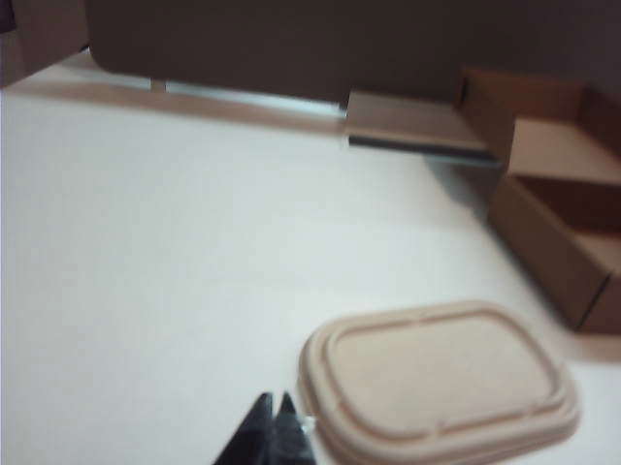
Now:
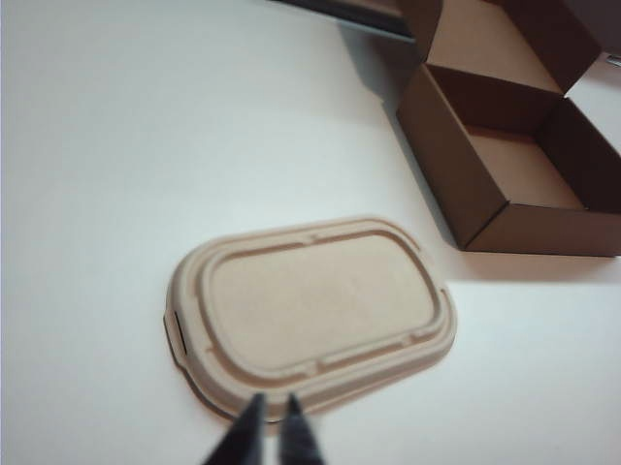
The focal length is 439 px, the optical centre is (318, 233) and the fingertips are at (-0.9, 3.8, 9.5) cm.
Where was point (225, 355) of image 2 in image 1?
[353, 412]
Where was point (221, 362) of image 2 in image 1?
[351, 417]
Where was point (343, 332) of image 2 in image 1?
[461, 399]
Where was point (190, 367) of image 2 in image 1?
[324, 423]
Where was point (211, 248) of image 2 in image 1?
[331, 325]
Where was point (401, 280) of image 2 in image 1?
[514, 356]
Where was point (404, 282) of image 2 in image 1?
[517, 357]
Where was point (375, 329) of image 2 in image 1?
[494, 399]
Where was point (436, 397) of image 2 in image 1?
out of view
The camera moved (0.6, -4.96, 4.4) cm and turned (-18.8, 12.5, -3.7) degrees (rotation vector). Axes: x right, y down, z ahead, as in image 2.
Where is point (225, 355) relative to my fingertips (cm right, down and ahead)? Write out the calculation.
Match in image 1: (353, 412)
Lens distortion: small
Without the rotation = (353, 412) rotated by (18.8, -12.5, 3.7) degrees = (250, 258)
Disparity in y = 258 − 355 = -97 px
Pixels from centre = 258 − 233 = 25 px
Depth = (focal length × move down − pixels from centre × move ahead) ÷ disparity = (439 × (-4.96) − 25 × 4.4) ÷ (-97) = (-2177.44 − 110) ÷ (-97) = -2287.44 ÷ (-97) = 23.6 cm
Right of the camera = (x − centre x) × depth ÷ focal length = (225 − 318) × 23.6 ÷ 439 = -5.0 cm
Down from the camera = (y − centre y) × depth ÷ focal length = (355 − 233) × 23.6 ÷ 439 = 6.6 cm
Offset = (right, down, depth) − fingertips = (-5.0, 6.6, 23.6) − (-0.9, 3.8, 9.5) = (-4.1, 2.8, 14.1) cm
If I closed now, would that point be between the fingertips? no
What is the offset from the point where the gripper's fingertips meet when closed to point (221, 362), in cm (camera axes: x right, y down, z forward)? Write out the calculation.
Match in image 1: (351, 417)
Lens distortion: small
Without the rotation = (351, 417) rotated by (18.8, -12.5, 3.7) degrees = (248, 262)
Disparity in y = 262 − 362 = -100 px
Pixels from centre = 262 − 233 = 29 px
Depth = (focal length × move down − pixels from centre × move ahead) ÷ disparity = (439 × (-4.96) − 29 × 4.4) ÷ (-100) = (-2177.44 − 127.6) ÷ (-100) = -2305.04 ÷ (-100) = 23.1 cm
Right of the camera = (x − centre x) × depth ÷ focal length = (221 − 318) × 23.1 ÷ 439 = -5.1 cm
Down from the camera = (y − centre y) × depth ÷ focal length = (362 − 233) × 23.1 ÷ 439 = 6.8 cm
Offset = (right, down, depth) − fingertips = (-5.1, 6.8, 23.1) − (-0.9, 3.8, 9.5) = (-4.2, 3.0, 13.6) cm
If I closed now, would that point be between the fingertips? no
